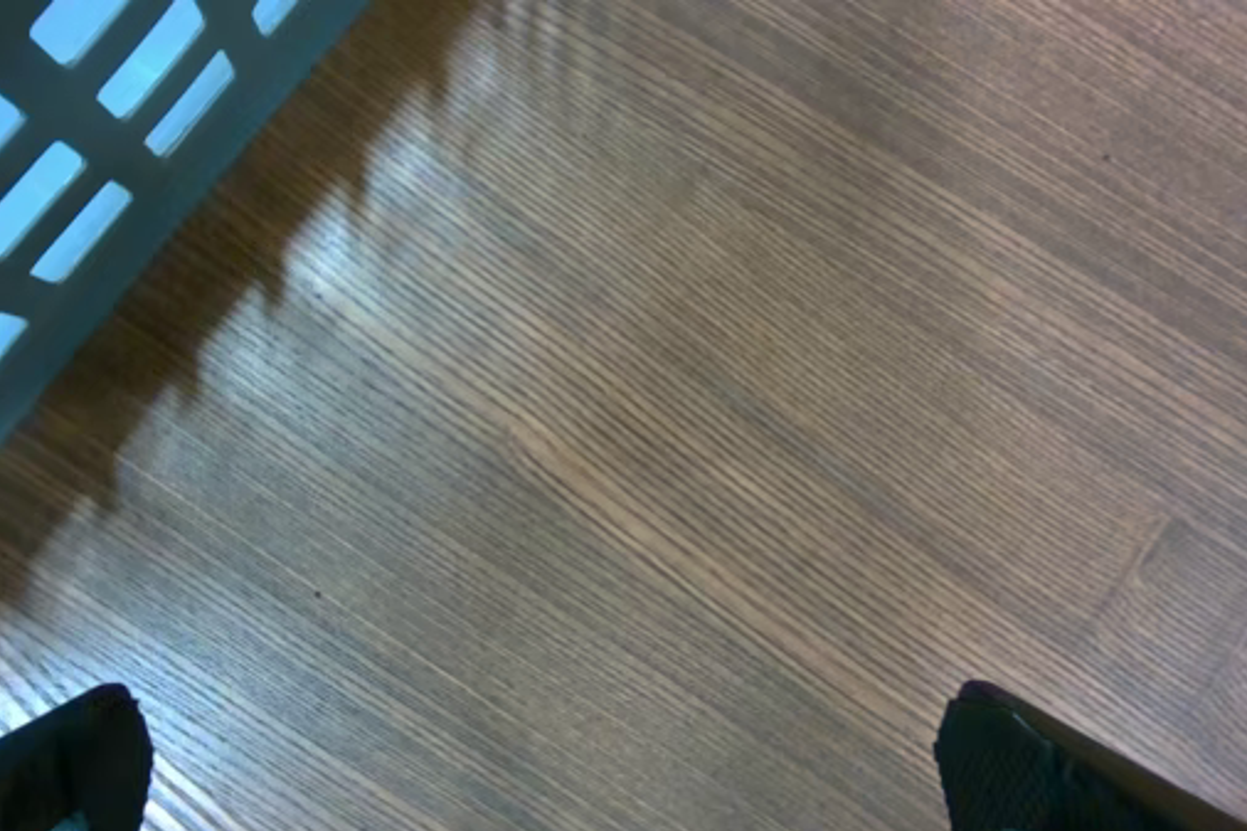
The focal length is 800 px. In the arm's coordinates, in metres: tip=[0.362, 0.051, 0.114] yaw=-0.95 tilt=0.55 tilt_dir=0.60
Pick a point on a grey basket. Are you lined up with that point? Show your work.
Grey basket: at (1, 136)
Where the gripper would land: (541, 610)
Error right in the image: about -0.095 m
Error up in the image: about 0.090 m
Image right, in the arm's axes = (cos(yaw), sin(yaw)) = (cos(-0.95), sin(-0.95)) = (0.582, -0.813)
Image up, in the arm's axes = (-sin(yaw), cos(yaw)) = (0.813, 0.582)
Move = error right * image right + error up * image up = -0.095 * (0.582, -0.813) + 0.090 * (0.813, 0.582) = (0.018, 0.130) m
Goal = tip + move = (0.362, 0.051) + (0.018, 0.130) = (0.380, 0.181) m
Length of the move = sqrt(0.018^2 + 0.130^2) = 0.131 m
Lined up (within 0.02 m)? 0.131 >= 0.02, so no
